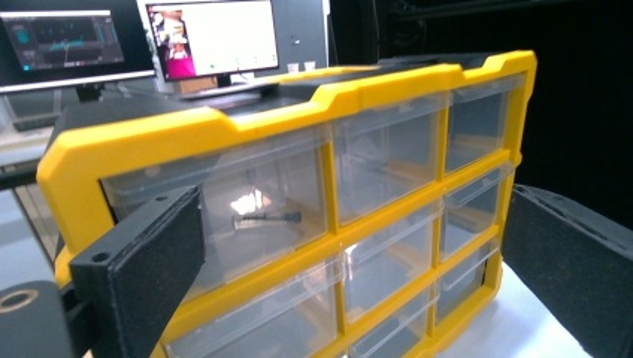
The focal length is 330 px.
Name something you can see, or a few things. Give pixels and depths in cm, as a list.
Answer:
- organizer (185, 127): 13.9 cm

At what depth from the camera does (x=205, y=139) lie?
0.145 meters

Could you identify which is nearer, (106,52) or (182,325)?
(182,325)

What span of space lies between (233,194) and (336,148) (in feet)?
0.238

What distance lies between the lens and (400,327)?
0.969 ft

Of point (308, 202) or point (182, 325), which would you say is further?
point (308, 202)

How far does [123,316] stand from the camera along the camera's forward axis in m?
0.061

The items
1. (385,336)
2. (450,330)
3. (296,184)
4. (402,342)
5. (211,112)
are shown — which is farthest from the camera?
(450,330)

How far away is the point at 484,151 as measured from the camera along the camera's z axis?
337 millimetres

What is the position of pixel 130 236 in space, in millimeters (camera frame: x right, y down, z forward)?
(-40, 12, 68)

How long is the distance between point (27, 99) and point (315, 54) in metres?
3.016

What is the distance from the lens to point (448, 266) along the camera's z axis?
0.335m

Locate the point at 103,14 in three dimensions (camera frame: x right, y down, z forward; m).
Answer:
(-0.937, -0.725, 1.409)

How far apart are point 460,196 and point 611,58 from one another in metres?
0.905

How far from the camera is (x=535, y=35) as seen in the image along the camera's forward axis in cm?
96.5

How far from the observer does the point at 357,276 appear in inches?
10.28

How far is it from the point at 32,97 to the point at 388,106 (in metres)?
2.035

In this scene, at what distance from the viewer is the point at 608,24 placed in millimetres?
831
